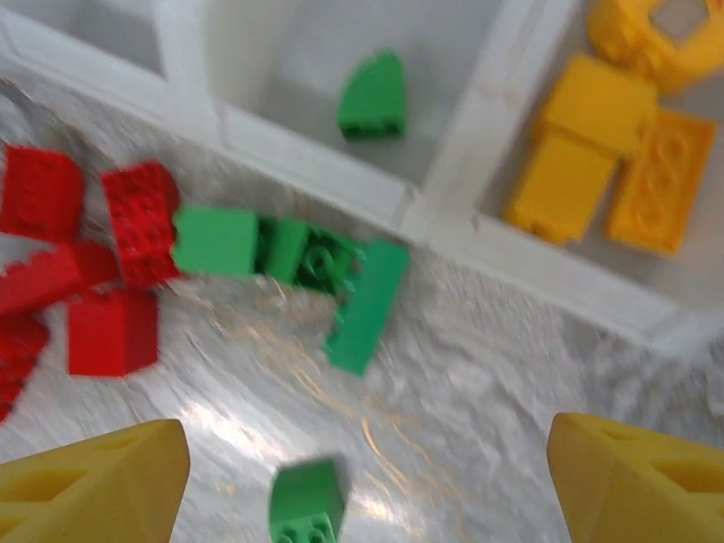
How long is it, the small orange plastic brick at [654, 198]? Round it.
The real-world length of the small orange plastic brick at [654, 198] comes to approximately 6 cm.
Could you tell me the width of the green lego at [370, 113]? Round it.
Measured across, the green lego at [370, 113] comes to 3 cm.
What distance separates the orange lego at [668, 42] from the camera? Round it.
Relative to the camera, the orange lego at [668, 42] sits at a depth of 19 cm.
